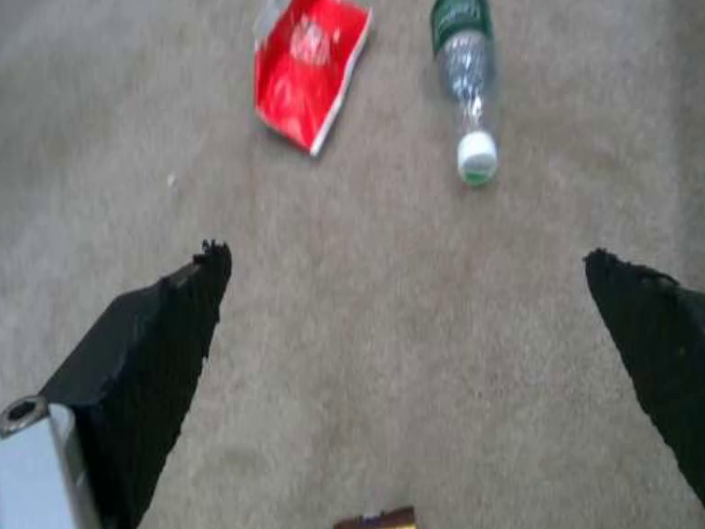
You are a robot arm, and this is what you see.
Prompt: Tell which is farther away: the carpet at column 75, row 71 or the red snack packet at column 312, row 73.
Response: The carpet.

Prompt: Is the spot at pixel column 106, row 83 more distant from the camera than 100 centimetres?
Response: No.

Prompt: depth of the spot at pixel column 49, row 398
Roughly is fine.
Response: 7 centimetres.

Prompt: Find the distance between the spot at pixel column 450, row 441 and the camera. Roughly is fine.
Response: 29 centimetres.

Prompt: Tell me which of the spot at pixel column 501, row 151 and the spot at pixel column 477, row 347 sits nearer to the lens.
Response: The spot at pixel column 477, row 347.

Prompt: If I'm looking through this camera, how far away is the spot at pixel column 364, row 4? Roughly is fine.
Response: 54 centimetres.

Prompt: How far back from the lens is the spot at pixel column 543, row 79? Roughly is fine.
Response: 43 centimetres.

